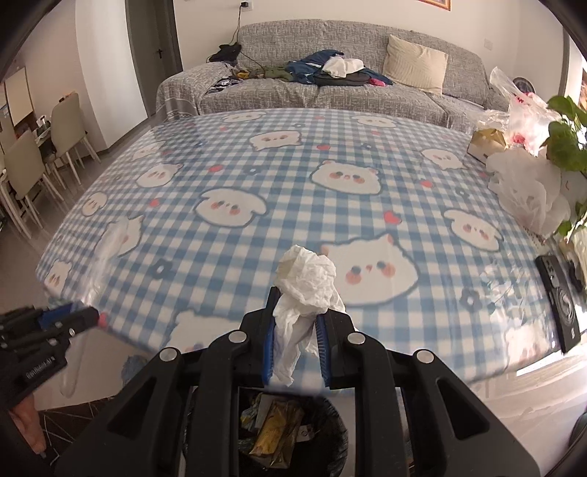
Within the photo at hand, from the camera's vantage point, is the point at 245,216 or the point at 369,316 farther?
the point at 245,216

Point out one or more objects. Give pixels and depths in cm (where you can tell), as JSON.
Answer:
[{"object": "plant", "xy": [569, 139]}, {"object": "table", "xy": [257, 176], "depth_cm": 32.5}, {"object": "black trash bin", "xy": [290, 426], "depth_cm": 36.0}, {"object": "small box", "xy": [488, 143]}, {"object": "black remote", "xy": [561, 301]}, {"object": "crumpled white tissue", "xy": [306, 283], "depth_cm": 9.2}]

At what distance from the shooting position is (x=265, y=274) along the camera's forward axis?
0.217 m

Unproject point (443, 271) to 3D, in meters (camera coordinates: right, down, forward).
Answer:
(0.157, 0.035, 0.209)

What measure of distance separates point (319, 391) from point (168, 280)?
0.185 m

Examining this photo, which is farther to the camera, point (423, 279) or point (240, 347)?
point (423, 279)

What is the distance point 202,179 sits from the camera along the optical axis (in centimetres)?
33.0

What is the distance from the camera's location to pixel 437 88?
1049 mm

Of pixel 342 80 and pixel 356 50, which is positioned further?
pixel 356 50

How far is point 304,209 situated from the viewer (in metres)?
0.274

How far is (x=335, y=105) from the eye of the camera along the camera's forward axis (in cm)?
91.3

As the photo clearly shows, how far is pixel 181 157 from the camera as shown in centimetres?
39.0

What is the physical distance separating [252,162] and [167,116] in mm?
1091

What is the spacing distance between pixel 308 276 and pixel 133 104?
3.232 meters

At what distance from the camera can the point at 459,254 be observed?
221 mm

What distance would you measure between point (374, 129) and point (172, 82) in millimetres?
1124

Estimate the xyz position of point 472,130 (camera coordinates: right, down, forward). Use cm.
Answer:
(89.6, -56.1, 81.2)

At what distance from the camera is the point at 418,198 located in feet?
0.934
